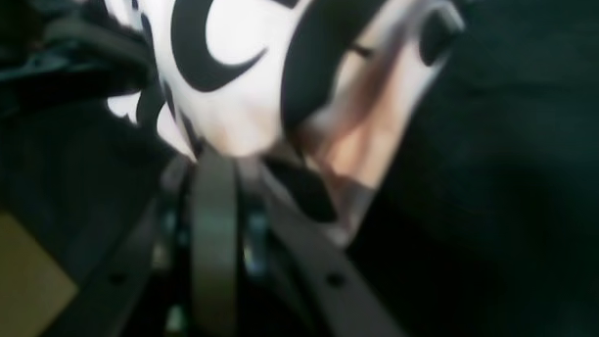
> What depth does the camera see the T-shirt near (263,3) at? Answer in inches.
It's 7.3 in away.
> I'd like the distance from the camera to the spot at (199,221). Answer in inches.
3.8 in from the camera.
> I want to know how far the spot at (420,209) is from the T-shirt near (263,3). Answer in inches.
Around 3.3 in.
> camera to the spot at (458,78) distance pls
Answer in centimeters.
About 16.3 cm from the camera.
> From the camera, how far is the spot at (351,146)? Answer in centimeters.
That's 17.8 cm.
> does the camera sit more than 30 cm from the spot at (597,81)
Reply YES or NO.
NO
